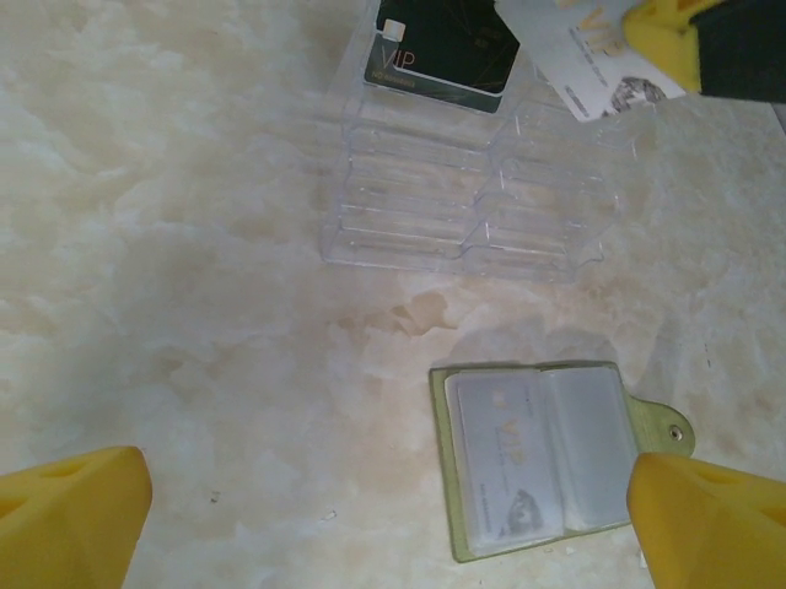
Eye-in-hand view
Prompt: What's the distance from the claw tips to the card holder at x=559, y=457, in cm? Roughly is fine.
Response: 24 cm

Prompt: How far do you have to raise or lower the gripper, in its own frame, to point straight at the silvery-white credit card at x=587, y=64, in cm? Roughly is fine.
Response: up by 7 cm

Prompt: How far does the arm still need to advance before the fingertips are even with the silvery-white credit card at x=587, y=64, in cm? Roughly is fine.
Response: 18 cm

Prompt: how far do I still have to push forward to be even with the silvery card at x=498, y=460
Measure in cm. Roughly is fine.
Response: 14 cm

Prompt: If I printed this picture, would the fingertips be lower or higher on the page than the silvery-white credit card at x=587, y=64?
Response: lower

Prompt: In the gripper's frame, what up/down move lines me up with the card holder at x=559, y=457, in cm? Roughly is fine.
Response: down by 14 cm

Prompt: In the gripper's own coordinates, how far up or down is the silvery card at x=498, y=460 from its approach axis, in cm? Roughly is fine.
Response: down by 13 cm

